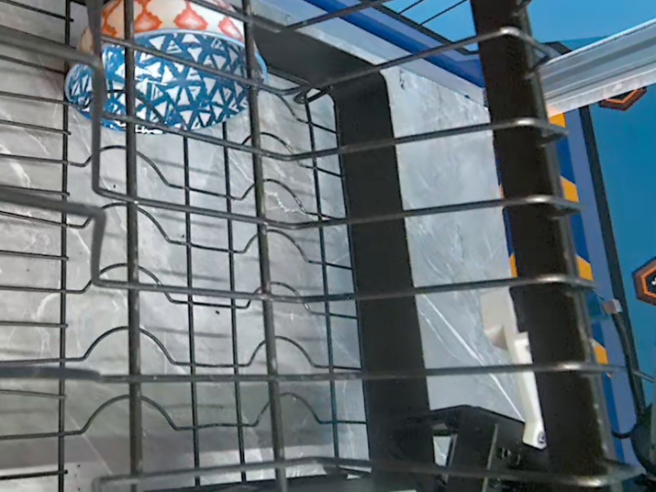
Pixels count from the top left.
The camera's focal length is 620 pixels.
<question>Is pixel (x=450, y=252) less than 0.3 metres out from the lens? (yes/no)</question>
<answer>no</answer>
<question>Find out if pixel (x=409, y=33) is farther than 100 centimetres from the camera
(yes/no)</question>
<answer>no</answer>
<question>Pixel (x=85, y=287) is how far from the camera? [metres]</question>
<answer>0.353</answer>
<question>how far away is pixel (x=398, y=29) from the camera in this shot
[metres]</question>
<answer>0.679</answer>
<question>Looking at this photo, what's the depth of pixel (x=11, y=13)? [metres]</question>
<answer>0.328</answer>
